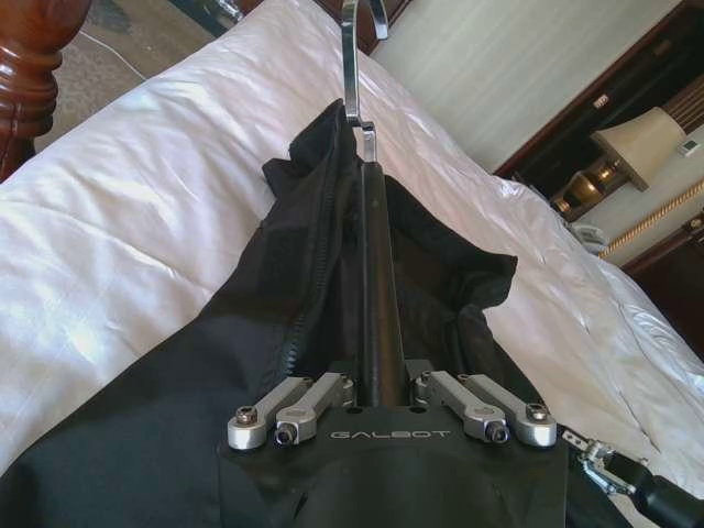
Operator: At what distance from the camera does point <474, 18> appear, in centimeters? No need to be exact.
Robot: 316 cm.
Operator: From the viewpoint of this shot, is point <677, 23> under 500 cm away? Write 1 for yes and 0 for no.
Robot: 1
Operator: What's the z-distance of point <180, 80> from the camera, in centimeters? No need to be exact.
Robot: 55 cm.
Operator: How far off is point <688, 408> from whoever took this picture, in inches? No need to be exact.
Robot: 42 in.
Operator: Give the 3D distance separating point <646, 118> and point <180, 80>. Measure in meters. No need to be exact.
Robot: 2.62 m.
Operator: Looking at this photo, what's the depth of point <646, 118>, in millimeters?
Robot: 2341 mm.
